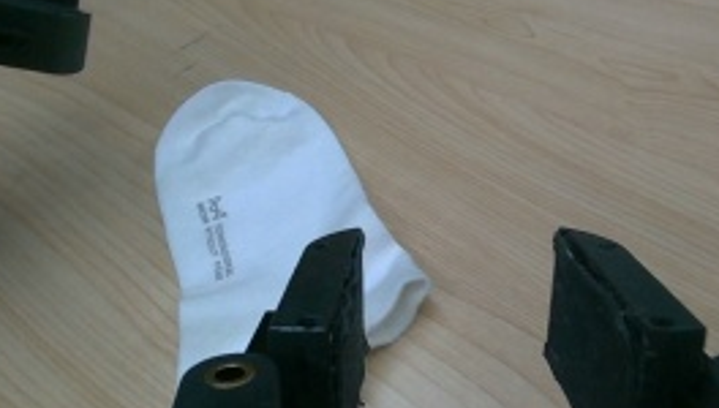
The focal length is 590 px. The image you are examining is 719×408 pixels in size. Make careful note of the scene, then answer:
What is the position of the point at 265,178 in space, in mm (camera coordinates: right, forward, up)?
(-38, 249, 10)

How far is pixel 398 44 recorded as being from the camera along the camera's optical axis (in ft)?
1.016

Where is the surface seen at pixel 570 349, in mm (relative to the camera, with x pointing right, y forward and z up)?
(33, 88, -23)

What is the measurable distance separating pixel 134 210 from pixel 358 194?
0.102 m

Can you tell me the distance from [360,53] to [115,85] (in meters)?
0.134

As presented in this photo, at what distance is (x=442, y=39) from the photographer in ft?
1.004

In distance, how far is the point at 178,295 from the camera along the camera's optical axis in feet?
0.739

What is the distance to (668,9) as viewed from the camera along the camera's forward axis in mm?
288

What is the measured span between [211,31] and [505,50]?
171 mm

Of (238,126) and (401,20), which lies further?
(401,20)

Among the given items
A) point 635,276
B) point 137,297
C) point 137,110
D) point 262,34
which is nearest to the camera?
point 635,276

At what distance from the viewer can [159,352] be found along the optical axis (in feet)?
0.689

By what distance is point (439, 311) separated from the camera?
0.198m

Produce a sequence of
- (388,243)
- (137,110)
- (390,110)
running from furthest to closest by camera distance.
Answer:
(137,110), (390,110), (388,243)

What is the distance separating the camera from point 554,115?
0.826 feet

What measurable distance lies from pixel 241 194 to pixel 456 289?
0.326ft

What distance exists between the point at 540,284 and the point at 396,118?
10.9 cm

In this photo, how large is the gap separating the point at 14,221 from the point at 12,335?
6.5 cm

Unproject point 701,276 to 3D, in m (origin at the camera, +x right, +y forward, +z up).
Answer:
(0.114, 0.186, -0.024)

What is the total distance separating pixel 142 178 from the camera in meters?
0.276

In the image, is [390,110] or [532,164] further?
[390,110]

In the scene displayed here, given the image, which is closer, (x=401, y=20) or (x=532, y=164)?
(x=532, y=164)

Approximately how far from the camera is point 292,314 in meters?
0.077
